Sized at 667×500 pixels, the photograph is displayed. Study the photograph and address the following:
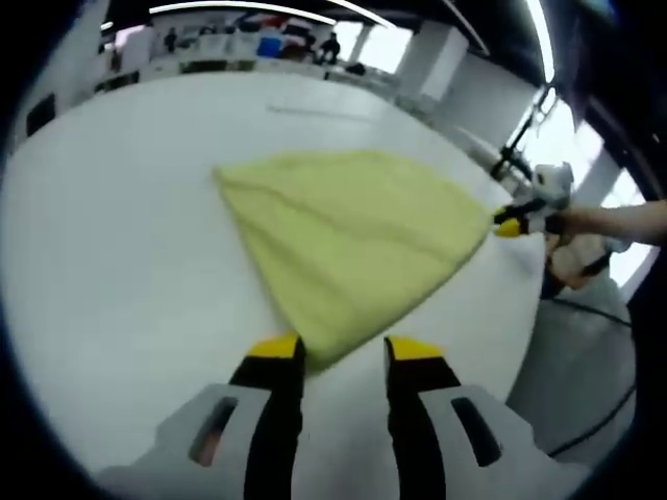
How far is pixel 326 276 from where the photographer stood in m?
0.158

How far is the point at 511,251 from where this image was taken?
325 millimetres

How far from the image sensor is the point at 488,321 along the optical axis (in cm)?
19.0

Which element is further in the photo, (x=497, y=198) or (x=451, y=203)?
(x=497, y=198)

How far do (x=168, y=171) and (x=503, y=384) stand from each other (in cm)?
41.5

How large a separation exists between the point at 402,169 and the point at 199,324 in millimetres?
338

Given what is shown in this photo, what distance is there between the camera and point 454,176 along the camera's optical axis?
0.460m

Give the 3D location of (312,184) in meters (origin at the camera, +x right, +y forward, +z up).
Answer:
(-0.031, 0.224, 0.062)

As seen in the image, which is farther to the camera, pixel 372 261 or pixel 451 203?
pixel 451 203

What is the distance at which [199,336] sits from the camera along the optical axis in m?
0.103

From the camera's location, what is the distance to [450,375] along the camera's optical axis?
0.223 feet

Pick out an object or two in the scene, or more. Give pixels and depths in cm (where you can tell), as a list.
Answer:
- white table [125,260]
- folded yellow-green garment [354,234]: 19.8 cm

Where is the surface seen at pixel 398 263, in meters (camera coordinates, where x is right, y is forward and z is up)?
(0.051, 0.194, -0.017)

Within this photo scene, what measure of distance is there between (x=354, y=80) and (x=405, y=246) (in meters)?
2.828

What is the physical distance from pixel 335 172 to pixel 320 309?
0.569 feet

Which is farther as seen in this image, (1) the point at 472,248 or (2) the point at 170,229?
(1) the point at 472,248

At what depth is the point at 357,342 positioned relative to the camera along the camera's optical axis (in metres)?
0.136

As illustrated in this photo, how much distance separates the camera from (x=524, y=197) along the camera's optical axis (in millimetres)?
305
